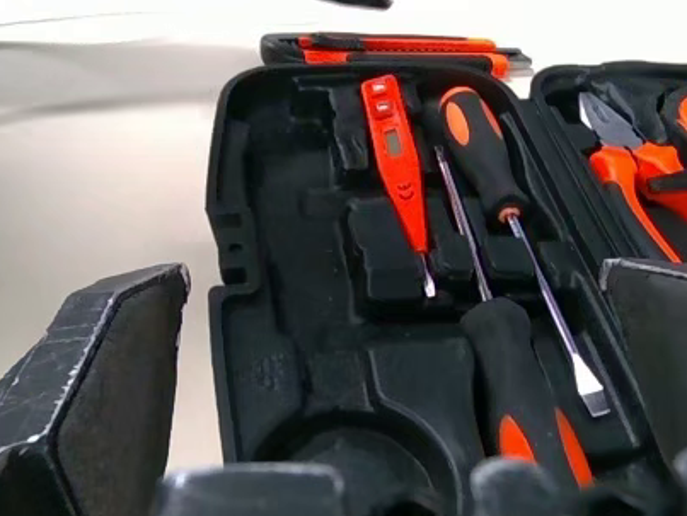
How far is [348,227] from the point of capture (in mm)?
266

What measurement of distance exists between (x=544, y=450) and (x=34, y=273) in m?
0.19

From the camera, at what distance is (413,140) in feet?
0.99

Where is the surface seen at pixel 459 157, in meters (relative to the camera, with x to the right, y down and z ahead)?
(0.052, -0.045, 0.301)

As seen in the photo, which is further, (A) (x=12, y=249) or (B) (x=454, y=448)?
(A) (x=12, y=249)

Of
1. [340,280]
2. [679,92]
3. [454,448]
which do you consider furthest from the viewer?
[679,92]

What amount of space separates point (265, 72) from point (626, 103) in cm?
18.4

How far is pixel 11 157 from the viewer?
30.0 cm

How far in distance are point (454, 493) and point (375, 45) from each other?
0.833ft

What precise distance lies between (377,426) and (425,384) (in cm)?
2.0

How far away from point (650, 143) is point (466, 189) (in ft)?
0.32

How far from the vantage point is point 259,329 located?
0.23 meters

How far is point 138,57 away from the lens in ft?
1.21

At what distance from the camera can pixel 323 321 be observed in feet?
0.79

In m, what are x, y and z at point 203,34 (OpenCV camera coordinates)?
(-0.081, -0.130, 0.392)

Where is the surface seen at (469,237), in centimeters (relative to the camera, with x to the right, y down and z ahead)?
(5.0, -0.8, 26.4)

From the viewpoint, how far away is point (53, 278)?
25.4 centimetres

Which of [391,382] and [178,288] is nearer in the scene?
[178,288]

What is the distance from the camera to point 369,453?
0.20 metres

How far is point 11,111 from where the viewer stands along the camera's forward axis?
323mm

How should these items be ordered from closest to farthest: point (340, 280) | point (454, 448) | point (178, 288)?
point (178, 288)
point (454, 448)
point (340, 280)

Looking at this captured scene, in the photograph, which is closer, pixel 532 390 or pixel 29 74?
pixel 532 390

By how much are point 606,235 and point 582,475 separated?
4.12 inches
